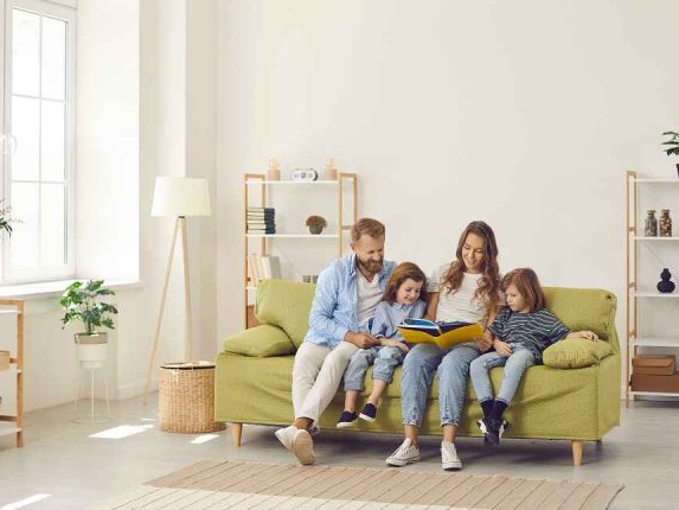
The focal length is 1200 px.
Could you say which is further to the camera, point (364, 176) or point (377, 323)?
point (364, 176)

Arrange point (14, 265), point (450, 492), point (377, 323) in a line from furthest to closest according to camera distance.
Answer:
point (14, 265)
point (377, 323)
point (450, 492)

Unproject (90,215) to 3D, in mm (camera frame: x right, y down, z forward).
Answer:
(-1540, -246, 7502)

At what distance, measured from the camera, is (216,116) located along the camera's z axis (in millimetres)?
7948

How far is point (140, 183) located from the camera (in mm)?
7412

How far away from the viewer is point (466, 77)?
24.1 feet

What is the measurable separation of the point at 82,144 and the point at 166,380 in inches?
83.8

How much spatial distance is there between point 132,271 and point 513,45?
8.87ft

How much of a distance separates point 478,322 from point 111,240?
2.90 metres

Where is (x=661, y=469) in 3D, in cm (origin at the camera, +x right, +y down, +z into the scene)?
(137, 91, 507)

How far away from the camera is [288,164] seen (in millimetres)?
7783

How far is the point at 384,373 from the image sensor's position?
5278 mm

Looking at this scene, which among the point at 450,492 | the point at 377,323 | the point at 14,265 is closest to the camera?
the point at 450,492

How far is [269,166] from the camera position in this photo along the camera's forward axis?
770cm

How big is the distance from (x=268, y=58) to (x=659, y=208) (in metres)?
2.69

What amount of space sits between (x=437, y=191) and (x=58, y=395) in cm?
256

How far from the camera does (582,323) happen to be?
217 inches

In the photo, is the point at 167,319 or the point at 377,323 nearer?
the point at 377,323

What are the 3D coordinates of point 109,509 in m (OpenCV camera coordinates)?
(-0.82, 0.91, 4.34)

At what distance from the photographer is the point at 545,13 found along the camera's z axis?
23.6ft

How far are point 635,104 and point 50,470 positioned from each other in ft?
12.9

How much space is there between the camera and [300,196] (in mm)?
7795

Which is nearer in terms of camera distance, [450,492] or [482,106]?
[450,492]
